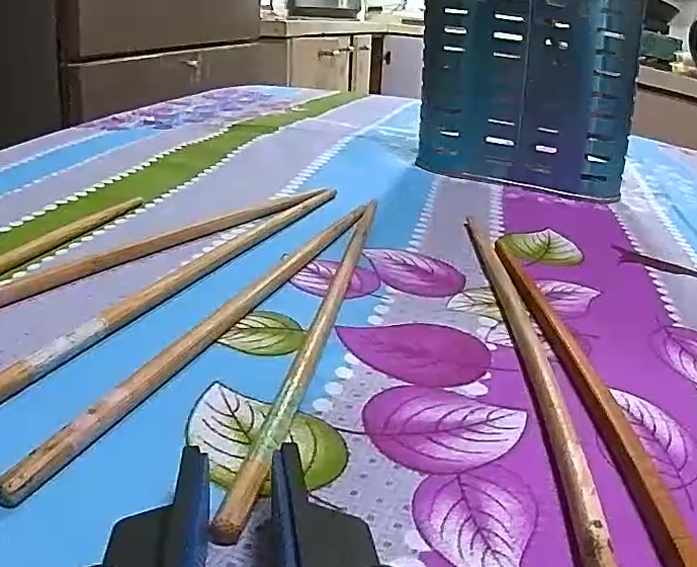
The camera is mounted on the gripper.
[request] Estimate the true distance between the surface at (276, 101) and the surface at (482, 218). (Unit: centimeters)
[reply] about 41.3 centimeters
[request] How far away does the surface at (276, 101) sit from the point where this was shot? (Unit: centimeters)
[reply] about 67.3 centimeters
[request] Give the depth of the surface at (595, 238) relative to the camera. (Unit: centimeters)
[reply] about 31.2 centimeters
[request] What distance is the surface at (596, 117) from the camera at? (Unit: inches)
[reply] about 14.5 inches
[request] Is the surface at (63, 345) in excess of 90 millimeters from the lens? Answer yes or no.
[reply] yes
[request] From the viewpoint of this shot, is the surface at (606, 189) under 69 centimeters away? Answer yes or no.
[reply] yes
